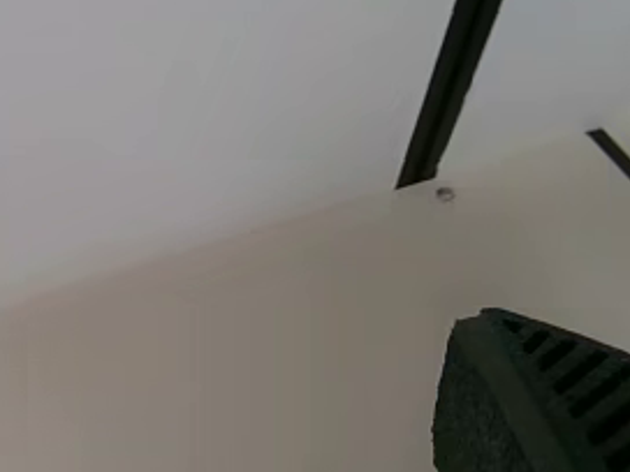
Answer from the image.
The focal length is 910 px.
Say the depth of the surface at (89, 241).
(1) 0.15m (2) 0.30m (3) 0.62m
3

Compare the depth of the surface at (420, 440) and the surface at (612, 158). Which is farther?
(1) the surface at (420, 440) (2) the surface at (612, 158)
2

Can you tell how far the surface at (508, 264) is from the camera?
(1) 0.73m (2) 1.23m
1

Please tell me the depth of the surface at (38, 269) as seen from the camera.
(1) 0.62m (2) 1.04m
1

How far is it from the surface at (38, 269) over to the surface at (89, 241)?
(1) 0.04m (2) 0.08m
1

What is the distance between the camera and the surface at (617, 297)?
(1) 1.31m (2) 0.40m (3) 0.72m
3

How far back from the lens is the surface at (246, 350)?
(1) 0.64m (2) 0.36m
1

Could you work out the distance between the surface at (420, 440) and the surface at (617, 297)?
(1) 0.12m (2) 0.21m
2

